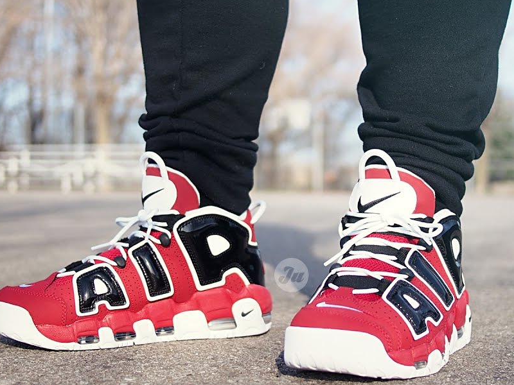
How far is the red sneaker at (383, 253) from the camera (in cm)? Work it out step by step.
Edges: (376, 149), (376, 378)
Real size across the line of sight ≈ 31.3 cm
Apparent size = 378 - 149 = 229 px
Focal length ≈ 680 px
Depth = focal length × real size / apparent size = 680 × 31.3 / 229 = 92.9 cm
